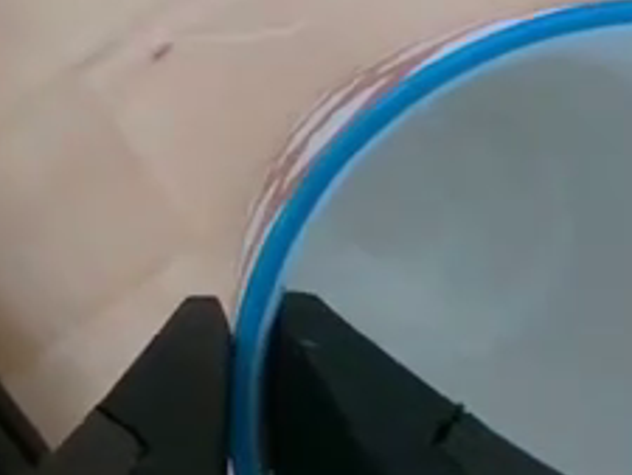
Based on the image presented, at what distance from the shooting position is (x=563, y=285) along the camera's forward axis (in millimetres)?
187

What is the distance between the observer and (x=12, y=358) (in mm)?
212

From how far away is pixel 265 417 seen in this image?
92 millimetres

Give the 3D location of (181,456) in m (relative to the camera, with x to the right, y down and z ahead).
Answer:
(-0.010, 0.016, 0.066)

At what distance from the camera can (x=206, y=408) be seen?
2.92 inches

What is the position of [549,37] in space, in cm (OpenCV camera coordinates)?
(2.5, -2.2, 10.6)

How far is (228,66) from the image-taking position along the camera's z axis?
0.20 meters

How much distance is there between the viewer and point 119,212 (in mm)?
206

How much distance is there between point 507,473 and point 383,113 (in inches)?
1.88

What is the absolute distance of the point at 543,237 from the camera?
0.625ft

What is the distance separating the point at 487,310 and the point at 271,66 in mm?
68

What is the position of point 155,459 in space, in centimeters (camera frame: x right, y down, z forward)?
(-1.2, 1.6, 6.5)

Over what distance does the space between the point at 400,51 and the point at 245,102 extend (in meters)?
0.04

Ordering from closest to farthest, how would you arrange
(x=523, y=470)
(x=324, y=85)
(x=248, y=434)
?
(x=523, y=470) < (x=248, y=434) < (x=324, y=85)

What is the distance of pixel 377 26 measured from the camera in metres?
0.20

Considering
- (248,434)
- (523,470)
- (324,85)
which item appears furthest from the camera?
(324,85)

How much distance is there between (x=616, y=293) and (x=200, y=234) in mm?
86

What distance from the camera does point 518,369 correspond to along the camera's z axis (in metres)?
0.18

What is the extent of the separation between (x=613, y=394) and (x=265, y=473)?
95 millimetres

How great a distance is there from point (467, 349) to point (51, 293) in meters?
0.09

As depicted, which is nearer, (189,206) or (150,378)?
(150,378)

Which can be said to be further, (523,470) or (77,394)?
(77,394)
